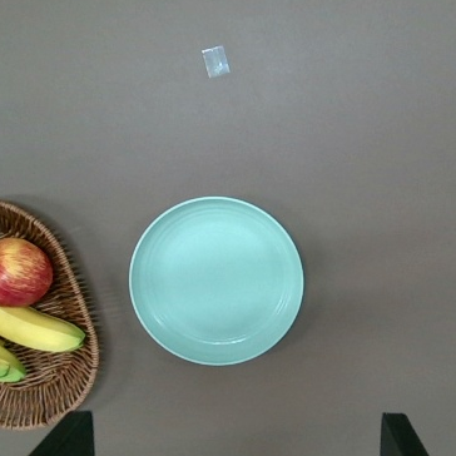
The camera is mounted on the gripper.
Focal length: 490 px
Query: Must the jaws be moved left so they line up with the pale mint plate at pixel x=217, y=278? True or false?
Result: true
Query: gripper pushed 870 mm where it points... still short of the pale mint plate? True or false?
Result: false
